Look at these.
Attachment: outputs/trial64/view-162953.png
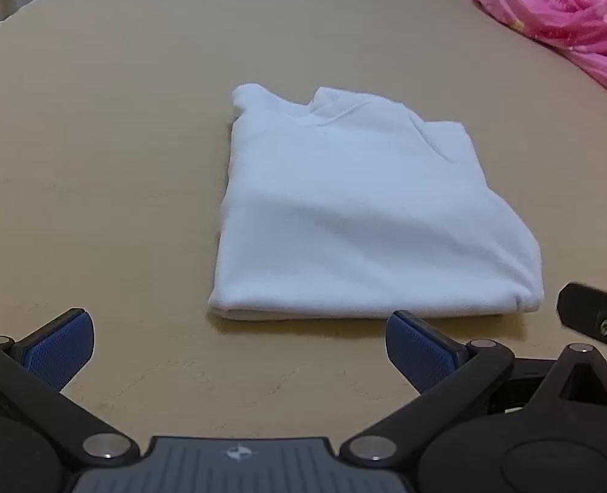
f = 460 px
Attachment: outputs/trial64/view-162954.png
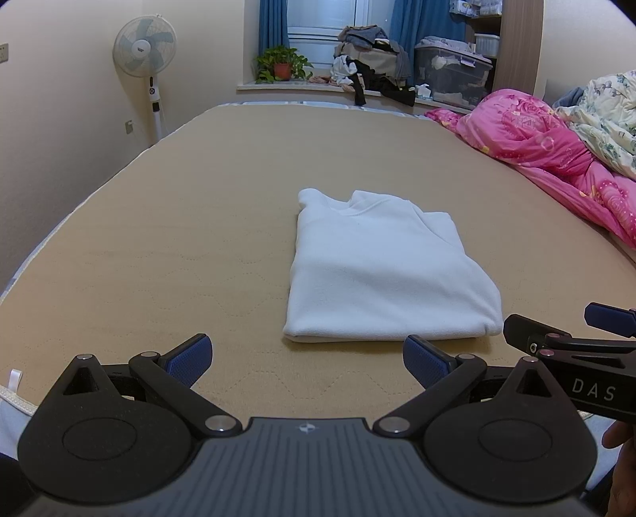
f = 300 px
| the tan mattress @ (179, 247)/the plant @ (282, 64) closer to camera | the tan mattress |
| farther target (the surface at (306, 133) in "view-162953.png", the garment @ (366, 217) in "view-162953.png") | the surface at (306, 133) in "view-162953.png" |
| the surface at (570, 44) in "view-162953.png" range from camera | 94.2 centimeters |
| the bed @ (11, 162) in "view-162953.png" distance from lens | 38.2 centimeters |
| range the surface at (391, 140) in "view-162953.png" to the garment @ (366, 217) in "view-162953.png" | 12.2 centimeters |
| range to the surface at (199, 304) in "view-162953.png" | 30.6 centimeters |
